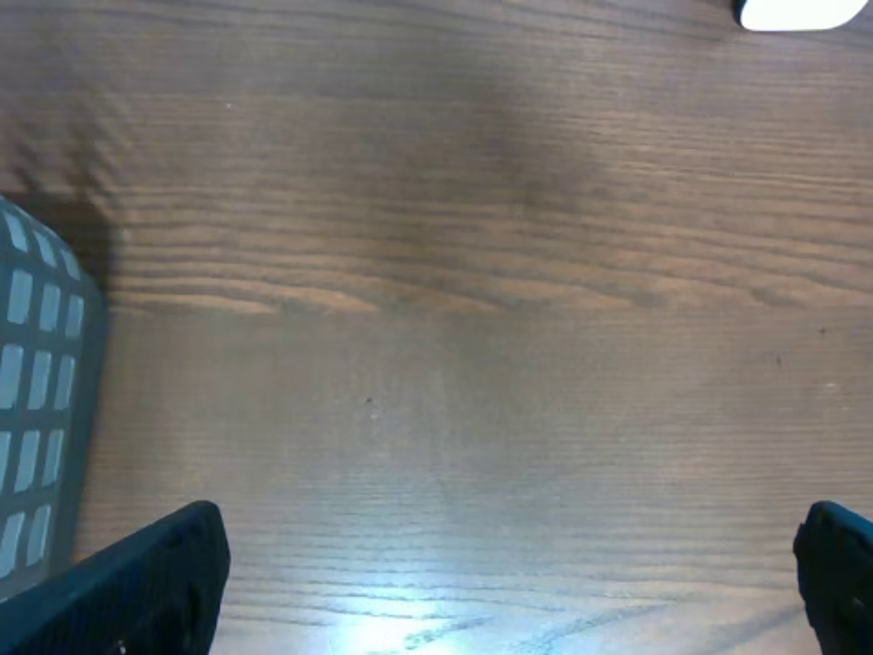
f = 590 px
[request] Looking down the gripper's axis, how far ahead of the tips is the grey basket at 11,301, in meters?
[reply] 0.157 m.
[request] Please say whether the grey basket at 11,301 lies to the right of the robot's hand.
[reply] No.
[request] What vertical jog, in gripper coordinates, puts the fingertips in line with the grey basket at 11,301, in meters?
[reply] Down 0.026 m.
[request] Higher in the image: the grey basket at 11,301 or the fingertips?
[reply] The grey basket at 11,301.
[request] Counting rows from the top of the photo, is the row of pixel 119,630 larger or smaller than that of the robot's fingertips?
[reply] Larger.
